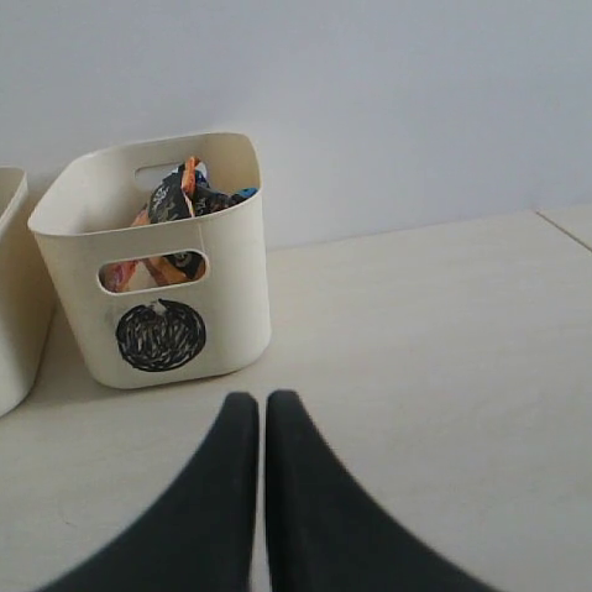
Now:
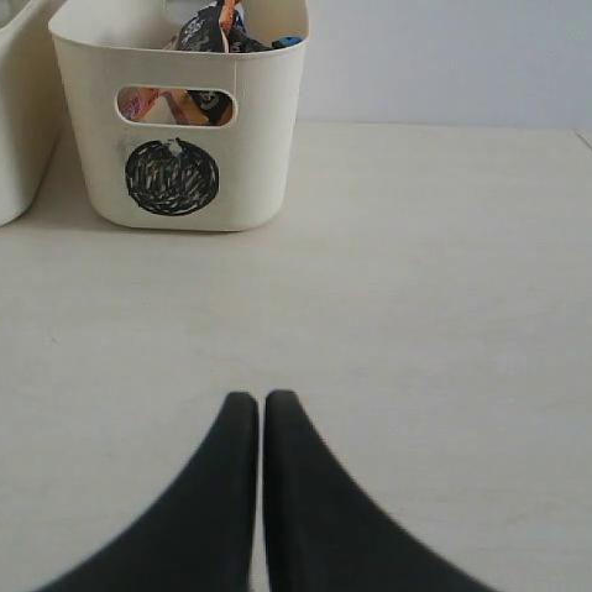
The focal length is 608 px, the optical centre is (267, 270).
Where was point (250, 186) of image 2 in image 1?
[235, 327]
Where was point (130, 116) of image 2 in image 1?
[115, 285]
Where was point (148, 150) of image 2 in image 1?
[135, 315]
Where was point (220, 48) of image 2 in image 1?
[185, 212]
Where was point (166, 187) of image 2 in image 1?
[157, 345]
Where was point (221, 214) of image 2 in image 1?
[214, 359]
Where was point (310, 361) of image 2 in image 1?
hidden
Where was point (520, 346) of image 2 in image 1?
[525, 437]
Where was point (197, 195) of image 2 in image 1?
[187, 347]
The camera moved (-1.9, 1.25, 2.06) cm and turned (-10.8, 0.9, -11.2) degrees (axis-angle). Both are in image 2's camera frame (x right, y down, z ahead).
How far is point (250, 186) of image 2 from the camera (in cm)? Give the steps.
In image 1: (235, 327)
Lens distortion: small
With the camera's turn undone = (235, 327) rotated by (10.8, -0.9, 11.2) degrees = (226, 205)
Parallax in x = 226 - 250 = -24 px
Pixels from centre = 226 - 267 = -41 px
Depth = (focal length · move right - pixels from centre · move ahead) / parallax = (608 · (-1.9) - (-41) · 2.06) / (-24) = (-1155.2 - (-84.46)) / (-24) = -1070.74 / (-24) = 44.6 cm
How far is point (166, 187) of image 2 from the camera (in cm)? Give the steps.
In image 1: (157, 345)
Lens distortion: small
With the camera's turn undone = (157, 345) rotated by (10.8, -0.9, 11.2) degrees = (146, 207)
Parallax in x = 146 - 166 = -20 px
Pixels from centre = 146 - 267 = -121 px
Depth = (focal length · move right - pixels from centre · move ahead) / parallax = (608 · (-1.9) - (-121) · 2.06) / (-20) = (-1155.2 - (-249.26)) / (-20) = -905.94 / (-20) = 45.3 cm
